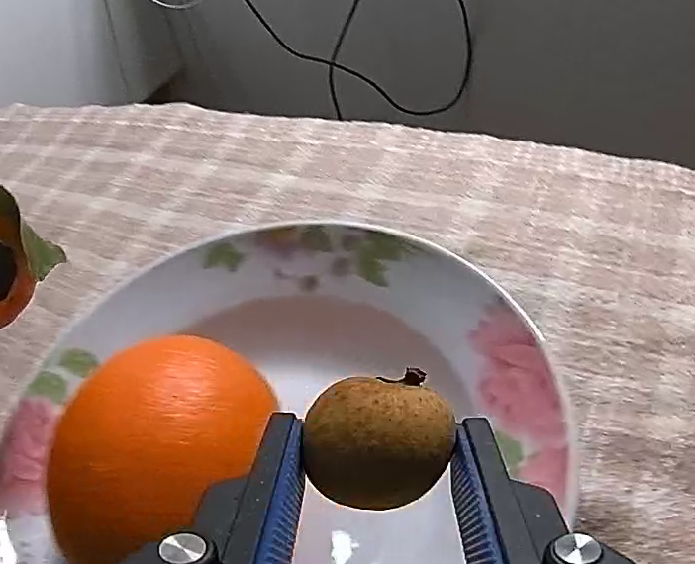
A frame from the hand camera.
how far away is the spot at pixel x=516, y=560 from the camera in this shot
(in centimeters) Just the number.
8
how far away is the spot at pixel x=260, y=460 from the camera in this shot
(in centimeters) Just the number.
10
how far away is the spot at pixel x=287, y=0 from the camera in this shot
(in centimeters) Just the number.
58
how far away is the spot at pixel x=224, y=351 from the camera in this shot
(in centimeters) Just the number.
16
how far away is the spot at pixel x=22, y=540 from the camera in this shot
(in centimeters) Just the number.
16
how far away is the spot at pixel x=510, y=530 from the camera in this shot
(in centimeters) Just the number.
8
